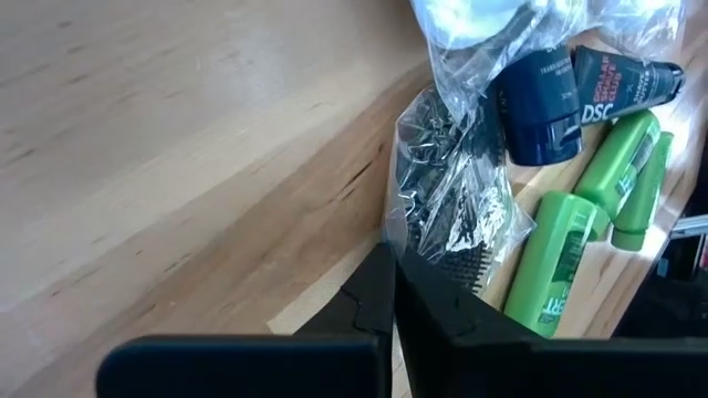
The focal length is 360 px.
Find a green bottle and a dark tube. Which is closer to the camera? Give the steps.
Green bottle: at (633, 221), depth ~ 28.3 cm
Dark tube: at (625, 86), depth ~ 20.1 cm
Comparison: 20.1 < 28.3
Closer: dark tube
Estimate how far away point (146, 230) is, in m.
0.08
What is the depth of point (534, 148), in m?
0.14
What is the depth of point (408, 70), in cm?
11.6
